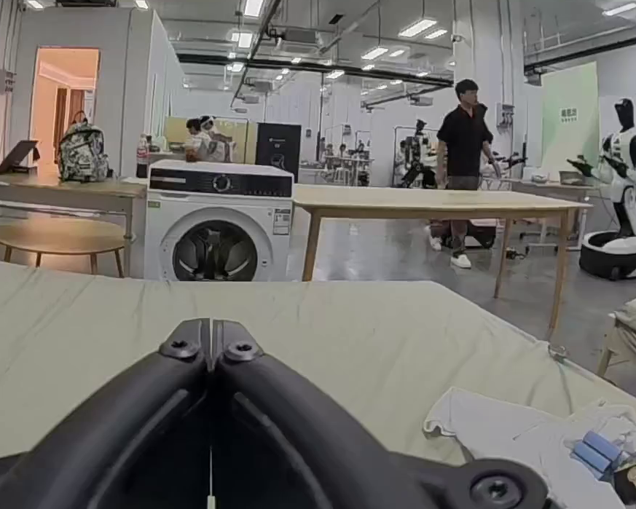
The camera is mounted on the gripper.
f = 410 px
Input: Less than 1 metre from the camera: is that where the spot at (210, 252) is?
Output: No.
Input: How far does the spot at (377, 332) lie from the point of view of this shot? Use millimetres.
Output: 926 millimetres.
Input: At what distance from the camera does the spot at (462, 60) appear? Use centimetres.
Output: 646 centimetres.
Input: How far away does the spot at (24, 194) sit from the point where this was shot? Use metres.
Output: 1.45 metres.
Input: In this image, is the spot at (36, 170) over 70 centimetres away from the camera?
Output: Yes.
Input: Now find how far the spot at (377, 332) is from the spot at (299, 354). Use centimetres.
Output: 21 centimetres.
